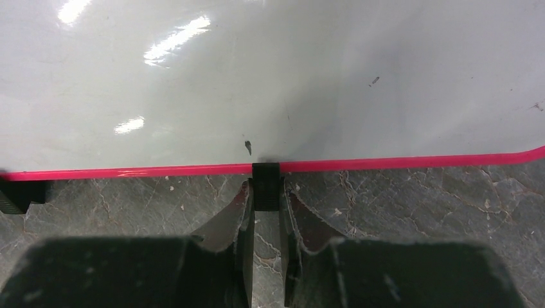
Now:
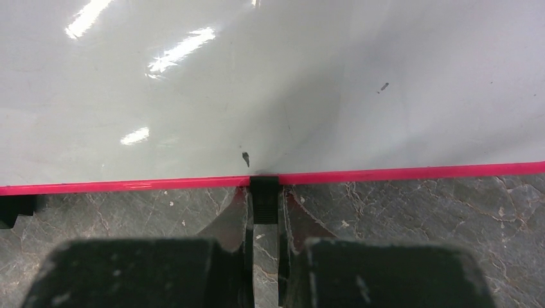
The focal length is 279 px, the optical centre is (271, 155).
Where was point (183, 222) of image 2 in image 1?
[182, 207]
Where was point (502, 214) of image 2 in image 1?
[487, 206]
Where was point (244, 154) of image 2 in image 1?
[247, 142]
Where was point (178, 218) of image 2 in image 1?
[178, 202]
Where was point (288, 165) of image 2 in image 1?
[285, 152]
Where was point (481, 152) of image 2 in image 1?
[467, 144]
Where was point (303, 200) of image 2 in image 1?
[298, 188]
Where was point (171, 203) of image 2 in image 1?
[171, 188]
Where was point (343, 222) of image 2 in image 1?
[336, 210]
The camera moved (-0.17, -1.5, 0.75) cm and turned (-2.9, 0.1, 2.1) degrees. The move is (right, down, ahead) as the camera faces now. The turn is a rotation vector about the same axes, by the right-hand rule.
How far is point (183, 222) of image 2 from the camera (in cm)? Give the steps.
In image 1: (182, 207)
Lens distortion: small
Without the rotation = (182, 207) rotated by (2.9, -0.1, -2.1) degrees = (184, 196)
Disparity in y = 196 − 222 = -26 px
Pixels from centre = 196 − 155 = 41 px
Depth = (focal length × move down − pixels from centre × move ahead) ÷ disparity = (279 × (-1.5) − 41 × 0.75) ÷ (-26) = (-418.5 − 30.75) ÷ (-26) = -449.25 ÷ (-26) = 17.3 cm
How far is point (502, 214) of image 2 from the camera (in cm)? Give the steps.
In image 1: (487, 206)
Lens distortion: small
Without the rotation = (487, 206) rotated by (2.9, -0.1, -2.1) degrees = (486, 184)
Disparity in y = 184 − 214 = -30 px
Pixels from centre = 184 − 155 = 29 px
Depth = (focal length × move down − pixels from centre × move ahead) ÷ disparity = (279 × (-1.5) − 29 × 0.75) ÷ (-30) = (-418.5 − 21.75) ÷ (-30) = -440.25 ÷ (-30) = 14.7 cm
